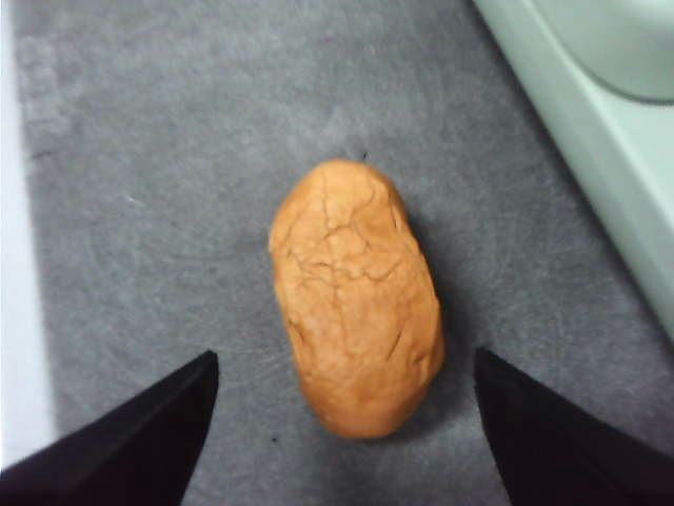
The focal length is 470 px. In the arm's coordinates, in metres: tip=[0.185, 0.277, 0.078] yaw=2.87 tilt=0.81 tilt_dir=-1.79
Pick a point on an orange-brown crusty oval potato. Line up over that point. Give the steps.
Orange-brown crusty oval potato: pixel (355, 295)
Where the gripper would land: (350, 372)
Gap right in the image ≈ 0.001 m
Gap up in the image ≈ 0.022 m
Image right, in the arm's axes = (cos(yaw), sin(yaw)) = (cos(2.87), sin(2.87)) = (-0.963, 0.268)
Image up, in the arm's axes = (-sin(yaw), cos(yaw)) = (-0.268, -0.963)
Move = gap right · image right + gap up · image up = 0.001 · (-0.963, 0.268) + 0.022 · (-0.268, -0.963) = (-0.007, -0.021) m
New position = tip + move = (0.185, 0.277) + (-0.007, -0.021) = (0.178, 0.256) m
Length of the move = √((-0.007)² + (-0.021)²) = 0.022 m
Already lined up (within 0.02 m)? 0.022 ≥ 0.02, so no
